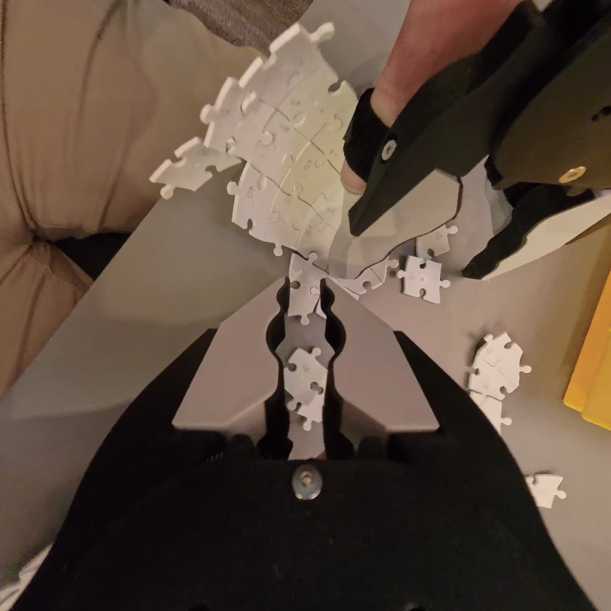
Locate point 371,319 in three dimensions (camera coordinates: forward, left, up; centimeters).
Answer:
(10.1, -2.6, -0.6)

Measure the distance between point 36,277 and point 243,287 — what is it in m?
0.200

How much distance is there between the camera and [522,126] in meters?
0.065

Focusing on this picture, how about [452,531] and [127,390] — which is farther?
[127,390]

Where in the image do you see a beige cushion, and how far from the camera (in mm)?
[66, 132], 187 mm

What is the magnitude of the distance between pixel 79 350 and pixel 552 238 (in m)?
0.258

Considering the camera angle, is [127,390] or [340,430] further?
[127,390]

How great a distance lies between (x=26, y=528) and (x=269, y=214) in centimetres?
22.3

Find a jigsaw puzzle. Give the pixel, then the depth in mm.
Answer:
(284, 158), 130 mm

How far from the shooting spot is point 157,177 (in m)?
0.112

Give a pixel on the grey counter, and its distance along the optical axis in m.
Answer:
(165,297), 0.157 m

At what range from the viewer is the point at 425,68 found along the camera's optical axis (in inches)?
3.14

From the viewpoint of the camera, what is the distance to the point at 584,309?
0.660 ft

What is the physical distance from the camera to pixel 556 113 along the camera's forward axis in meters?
0.062

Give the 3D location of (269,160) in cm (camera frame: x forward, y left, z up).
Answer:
(12.6, 1.8, 7.1)

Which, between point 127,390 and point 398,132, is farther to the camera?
point 127,390

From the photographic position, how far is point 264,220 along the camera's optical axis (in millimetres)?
144

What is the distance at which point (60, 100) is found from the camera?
0.179 meters

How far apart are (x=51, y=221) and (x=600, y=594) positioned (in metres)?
0.545

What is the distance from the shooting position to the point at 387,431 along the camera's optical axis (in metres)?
0.063
